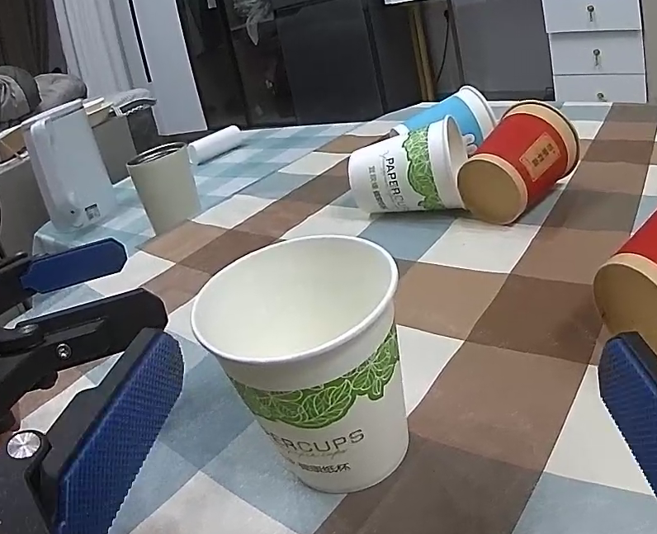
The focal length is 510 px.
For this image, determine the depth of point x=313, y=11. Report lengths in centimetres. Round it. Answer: 199
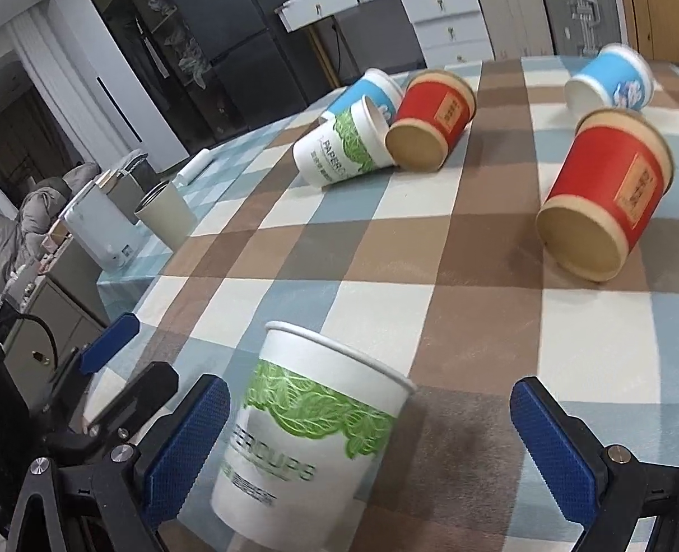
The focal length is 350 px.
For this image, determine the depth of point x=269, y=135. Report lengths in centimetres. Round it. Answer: 89
